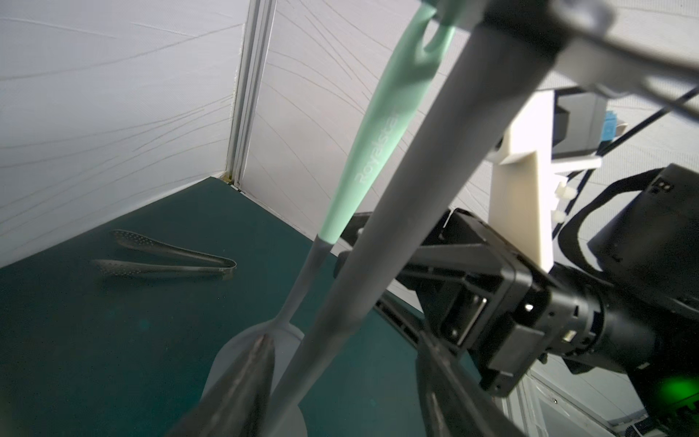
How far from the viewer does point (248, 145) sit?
559mm

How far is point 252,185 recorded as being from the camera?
0.602 meters

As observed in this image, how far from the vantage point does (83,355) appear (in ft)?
0.904

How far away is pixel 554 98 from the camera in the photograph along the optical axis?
0.370 ft

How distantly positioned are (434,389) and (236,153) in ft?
1.897

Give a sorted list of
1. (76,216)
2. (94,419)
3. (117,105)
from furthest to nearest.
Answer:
(76,216), (117,105), (94,419)

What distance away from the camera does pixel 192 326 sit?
338 millimetres

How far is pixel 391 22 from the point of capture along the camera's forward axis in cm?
37.7

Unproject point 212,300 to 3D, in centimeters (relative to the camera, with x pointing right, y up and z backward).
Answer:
(-20.3, -12.6, -37.1)

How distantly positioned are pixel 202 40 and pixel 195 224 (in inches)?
11.37

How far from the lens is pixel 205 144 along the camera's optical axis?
1.642 ft

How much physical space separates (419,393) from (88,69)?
0.438 metres

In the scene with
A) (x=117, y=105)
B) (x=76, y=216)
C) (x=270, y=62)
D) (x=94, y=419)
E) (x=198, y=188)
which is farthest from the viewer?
(x=198, y=188)

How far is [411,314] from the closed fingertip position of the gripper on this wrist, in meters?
0.039

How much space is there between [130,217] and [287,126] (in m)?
0.314

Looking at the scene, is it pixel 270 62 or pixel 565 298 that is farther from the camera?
pixel 270 62

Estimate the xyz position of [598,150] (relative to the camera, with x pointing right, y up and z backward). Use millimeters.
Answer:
(123, 28, -119)

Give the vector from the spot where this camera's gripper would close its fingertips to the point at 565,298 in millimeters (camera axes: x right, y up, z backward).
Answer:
(97, 15, -13)

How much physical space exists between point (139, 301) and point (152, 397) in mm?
118

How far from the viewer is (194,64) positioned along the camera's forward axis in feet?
1.297

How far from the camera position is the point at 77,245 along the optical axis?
0.350m

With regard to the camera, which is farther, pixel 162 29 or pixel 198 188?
pixel 198 188

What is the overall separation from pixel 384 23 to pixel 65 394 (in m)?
0.583

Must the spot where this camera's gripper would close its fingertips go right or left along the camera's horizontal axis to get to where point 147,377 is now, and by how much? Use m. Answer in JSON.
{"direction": "left", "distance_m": 0.231}

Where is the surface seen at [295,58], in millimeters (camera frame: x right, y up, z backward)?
(-92, 264, -452)

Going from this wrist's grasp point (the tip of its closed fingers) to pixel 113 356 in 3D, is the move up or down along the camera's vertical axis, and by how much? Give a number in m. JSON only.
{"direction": "down", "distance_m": 0.108}
